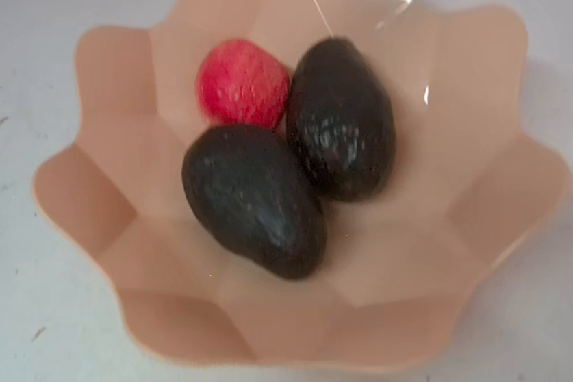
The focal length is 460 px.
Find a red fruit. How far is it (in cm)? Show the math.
Pixel: (240, 75)
Edge pixels: (197, 77), (288, 87)
Span in the image = √((288 - 197)² + (87 - 77)²) = 92 px
Physical span ≈ 5.3 cm
Depth = focal length × physical span / span in the image = 460 × 5.3 / 92 = 26.5 cm
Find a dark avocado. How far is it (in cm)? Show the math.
Pixel: (254, 201)
Edge pixels: (206, 131), (305, 276)
Span in the image = √((305 - 206)² + (276 - 131)²) = 176 px
Physical span ≈ 8.5 cm
Depth = focal length × physical span / span in the image = 460 × 8.5 / 176 = 22.2 cm
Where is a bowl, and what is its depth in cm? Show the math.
Pixel: (477, 187)
Edge pixels: (70, 145), (564, 163)
Span in the image = √((564 - 70)² + (163 - 145)²) = 494 px
Physical span ≈ 24.0 cm
Depth = focal length × physical span / span in the image = 460 × 24.0 / 494 = 22.3 cm
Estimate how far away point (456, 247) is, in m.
0.215
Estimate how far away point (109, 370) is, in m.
0.245
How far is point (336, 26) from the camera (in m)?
0.299
